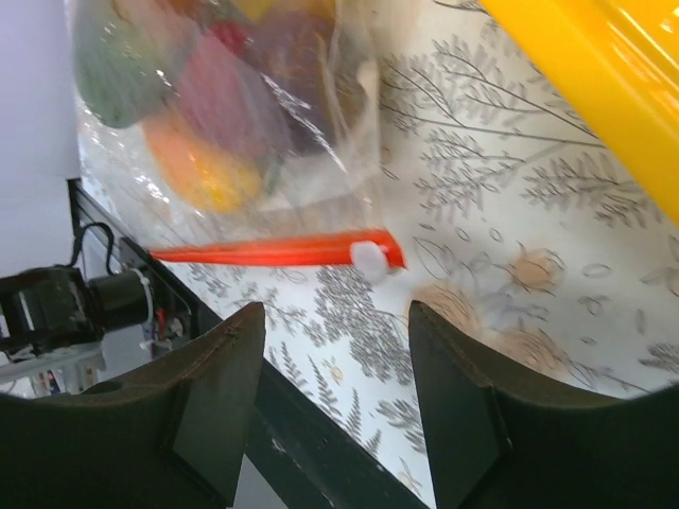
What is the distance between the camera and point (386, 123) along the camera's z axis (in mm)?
204

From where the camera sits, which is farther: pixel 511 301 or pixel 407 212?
pixel 407 212

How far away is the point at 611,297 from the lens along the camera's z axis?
0.486 feet

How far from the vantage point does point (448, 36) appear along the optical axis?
173 millimetres

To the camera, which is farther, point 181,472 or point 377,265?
point 377,265

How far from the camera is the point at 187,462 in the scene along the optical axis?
0.250 ft

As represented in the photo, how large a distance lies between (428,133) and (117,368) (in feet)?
2.171

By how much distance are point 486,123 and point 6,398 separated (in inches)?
6.79

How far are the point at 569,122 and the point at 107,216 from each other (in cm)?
57.5

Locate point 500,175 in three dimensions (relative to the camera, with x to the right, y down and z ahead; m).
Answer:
(0.065, -0.034, 0.169)

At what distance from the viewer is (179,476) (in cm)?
7.3

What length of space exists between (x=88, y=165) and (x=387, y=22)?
1.775 ft

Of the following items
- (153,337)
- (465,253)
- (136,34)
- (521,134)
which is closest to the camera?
(521,134)

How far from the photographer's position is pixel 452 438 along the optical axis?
0.093 meters

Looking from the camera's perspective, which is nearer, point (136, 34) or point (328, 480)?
point (136, 34)

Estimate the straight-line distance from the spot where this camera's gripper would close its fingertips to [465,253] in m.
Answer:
0.072

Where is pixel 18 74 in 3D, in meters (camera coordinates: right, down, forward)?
(-0.434, -0.249, 0.557)

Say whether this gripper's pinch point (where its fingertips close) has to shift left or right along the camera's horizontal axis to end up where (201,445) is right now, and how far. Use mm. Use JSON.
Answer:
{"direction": "left", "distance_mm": 27}

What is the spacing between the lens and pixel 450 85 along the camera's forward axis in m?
0.177

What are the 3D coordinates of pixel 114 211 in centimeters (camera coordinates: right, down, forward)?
(-29.3, -6.2, 53.7)

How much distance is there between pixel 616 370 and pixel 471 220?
0.079m

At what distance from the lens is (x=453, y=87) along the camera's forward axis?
0.577ft

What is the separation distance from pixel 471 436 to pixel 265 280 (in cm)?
24.3

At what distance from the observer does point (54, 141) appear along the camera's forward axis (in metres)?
0.615

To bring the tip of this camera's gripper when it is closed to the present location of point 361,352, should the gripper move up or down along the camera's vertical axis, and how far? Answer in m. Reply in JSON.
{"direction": "down", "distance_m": 0.036}

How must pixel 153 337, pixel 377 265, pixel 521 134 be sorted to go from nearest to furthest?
pixel 377 265 < pixel 521 134 < pixel 153 337

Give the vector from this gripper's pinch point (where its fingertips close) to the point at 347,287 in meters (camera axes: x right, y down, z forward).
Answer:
(0.006, -0.002, 0.097)
